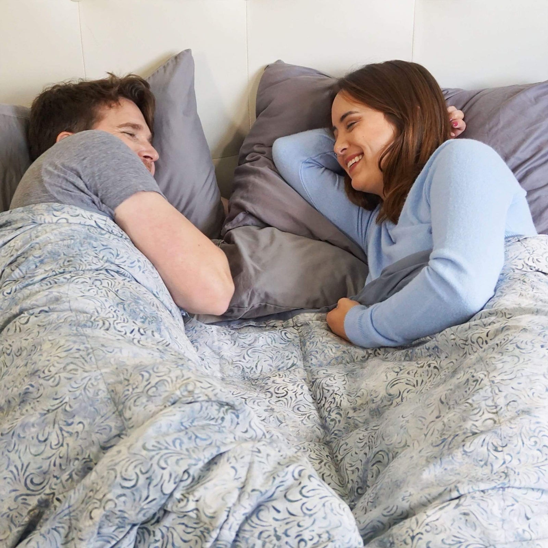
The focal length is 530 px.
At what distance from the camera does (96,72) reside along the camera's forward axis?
1592 millimetres

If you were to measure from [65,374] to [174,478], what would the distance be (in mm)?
222

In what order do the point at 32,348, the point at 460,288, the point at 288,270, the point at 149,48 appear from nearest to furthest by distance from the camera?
the point at 32,348, the point at 460,288, the point at 288,270, the point at 149,48

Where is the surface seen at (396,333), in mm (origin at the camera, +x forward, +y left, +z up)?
(1062, -244, -118)

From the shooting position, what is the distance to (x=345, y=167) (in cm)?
140

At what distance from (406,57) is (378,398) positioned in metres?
1.18

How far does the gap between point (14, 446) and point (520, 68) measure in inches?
67.0

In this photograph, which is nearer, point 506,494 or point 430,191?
point 506,494

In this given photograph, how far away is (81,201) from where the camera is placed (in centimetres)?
108

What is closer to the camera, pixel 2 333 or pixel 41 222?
pixel 2 333

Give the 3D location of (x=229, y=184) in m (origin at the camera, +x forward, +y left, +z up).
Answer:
(1.75, 0.15, 0.30)

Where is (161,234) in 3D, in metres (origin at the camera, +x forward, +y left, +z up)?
(1.10, 0.23, 0.08)

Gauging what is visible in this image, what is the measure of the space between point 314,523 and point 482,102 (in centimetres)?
126

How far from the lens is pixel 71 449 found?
606mm

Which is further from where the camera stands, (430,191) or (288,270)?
(288,270)

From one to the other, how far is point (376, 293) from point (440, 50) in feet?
3.00

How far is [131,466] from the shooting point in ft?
1.79

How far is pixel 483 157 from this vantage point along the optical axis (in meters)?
1.07

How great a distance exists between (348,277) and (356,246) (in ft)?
0.43

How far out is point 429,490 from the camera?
636 millimetres

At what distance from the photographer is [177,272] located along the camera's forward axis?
1.12 metres

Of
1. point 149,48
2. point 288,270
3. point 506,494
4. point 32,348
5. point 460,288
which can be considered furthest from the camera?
point 149,48

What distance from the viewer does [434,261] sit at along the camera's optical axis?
1004 millimetres
